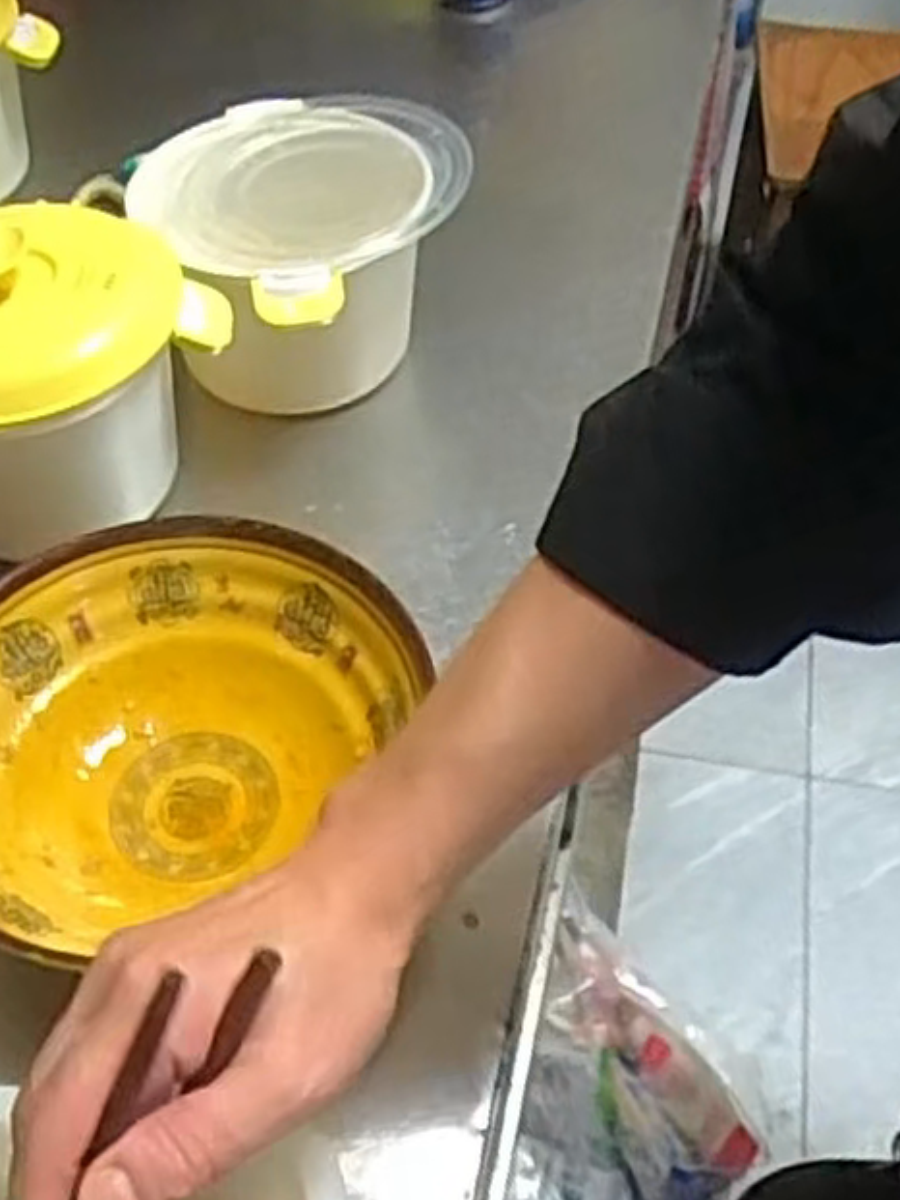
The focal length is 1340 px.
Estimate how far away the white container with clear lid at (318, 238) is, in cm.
79.3
